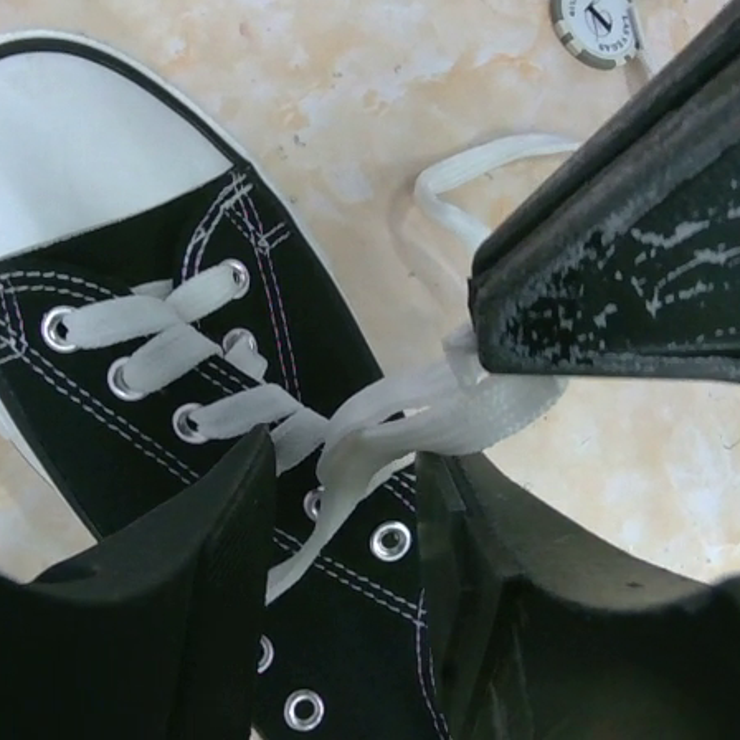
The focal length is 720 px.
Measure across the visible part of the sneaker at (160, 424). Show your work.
Real span ≈ 8.2 cm
Endpoints: (60, 491), (345, 301)
Span in the image = √((345 - 60)² + (491 - 301)²) = 343 px
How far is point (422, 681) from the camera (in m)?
0.163
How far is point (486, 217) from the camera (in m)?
0.241
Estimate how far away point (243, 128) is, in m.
0.217
